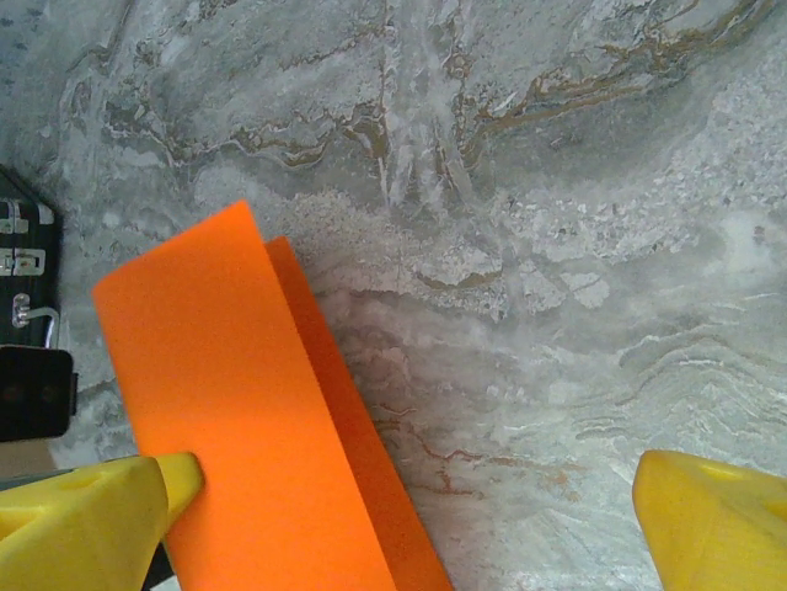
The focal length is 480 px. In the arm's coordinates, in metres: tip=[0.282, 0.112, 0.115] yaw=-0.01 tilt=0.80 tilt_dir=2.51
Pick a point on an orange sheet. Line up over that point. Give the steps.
Orange sheet: pixel (219, 381)
Where the gripper would land: (579, 390)
Gap right in the picture ~ -0.118 m
Gap up in the picture ~ 0.002 m
Picture right, in the arm's axes = (cos(yaw), sin(yaw)) = (cos(-0.01), sin(-0.01)) = (1.000, -0.010)
Picture up, in the arm's axes = (-sin(yaw), cos(yaw)) = (0.010, 1.000)
Move = gap right * picture right + gap up * picture up = -0.118 * (1.000, -0.010) + 0.002 * (0.010, 1.000) = (-0.118, 0.003) m
New position = tip + move = (0.282, 0.112) + (-0.118, 0.003) = (0.164, 0.115) m
Length of the move = sqrt((-0.118)**2 + 0.003**2) = 0.118 m
Lined up already (within 0.02 m)? 0.118 >= 0.02, so no
